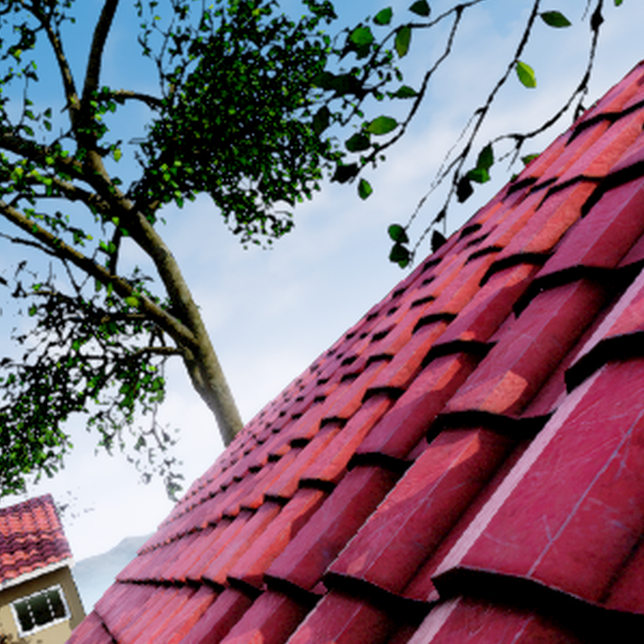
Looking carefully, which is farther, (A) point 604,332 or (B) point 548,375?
(B) point 548,375

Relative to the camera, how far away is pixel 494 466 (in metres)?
1.50

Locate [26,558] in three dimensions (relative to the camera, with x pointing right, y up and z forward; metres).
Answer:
(-11.60, -9.26, 24.81)

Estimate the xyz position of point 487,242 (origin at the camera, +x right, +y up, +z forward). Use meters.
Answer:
(0.72, 0.32, 3.31)

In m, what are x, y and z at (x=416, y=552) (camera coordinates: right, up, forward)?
(0.19, -0.48, 1.39)

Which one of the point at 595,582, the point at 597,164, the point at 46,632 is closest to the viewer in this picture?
the point at 595,582

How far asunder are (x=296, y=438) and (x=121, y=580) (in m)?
5.78

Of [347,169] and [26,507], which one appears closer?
[347,169]

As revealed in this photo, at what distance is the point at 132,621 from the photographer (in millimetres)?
4035

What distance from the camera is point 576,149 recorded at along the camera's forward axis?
3604 mm

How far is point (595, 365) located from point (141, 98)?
89.2 feet

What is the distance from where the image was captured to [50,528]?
26931 mm

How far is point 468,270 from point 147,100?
25490mm

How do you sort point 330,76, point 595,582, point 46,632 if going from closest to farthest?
point 595,582
point 330,76
point 46,632

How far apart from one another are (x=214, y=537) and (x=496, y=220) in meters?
2.38

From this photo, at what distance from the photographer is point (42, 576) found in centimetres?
2457

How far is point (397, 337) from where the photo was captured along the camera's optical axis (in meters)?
3.56

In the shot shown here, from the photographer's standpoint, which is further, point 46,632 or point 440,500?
point 46,632

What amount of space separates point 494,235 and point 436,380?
1275 millimetres

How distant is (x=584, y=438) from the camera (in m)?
1.08

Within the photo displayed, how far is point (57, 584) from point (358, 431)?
1032 inches

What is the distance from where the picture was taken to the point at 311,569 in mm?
1854

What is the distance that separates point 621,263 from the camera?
5.90 ft
